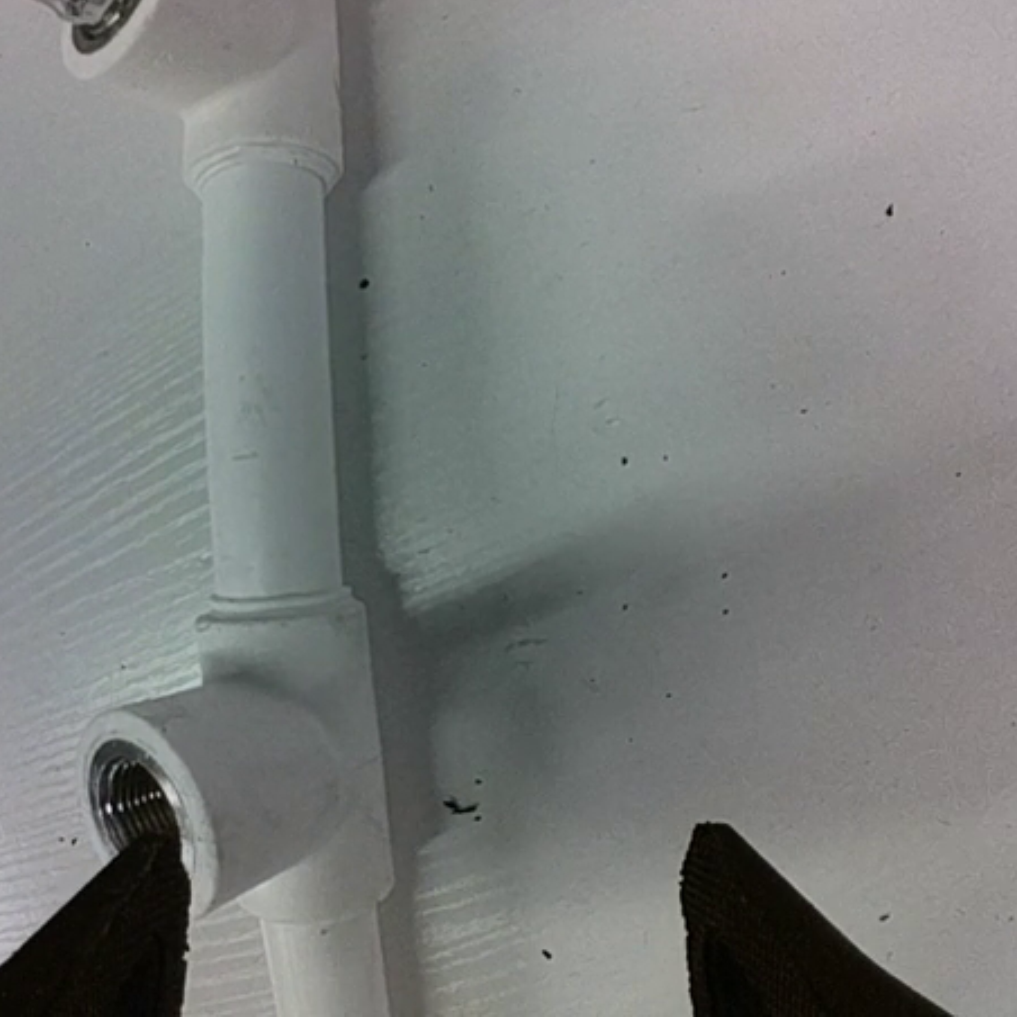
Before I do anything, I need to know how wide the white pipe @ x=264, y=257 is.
2.4 centimeters
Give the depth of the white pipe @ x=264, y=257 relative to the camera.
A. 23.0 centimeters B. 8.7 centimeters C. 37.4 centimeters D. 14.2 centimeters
D. 14.2 centimeters
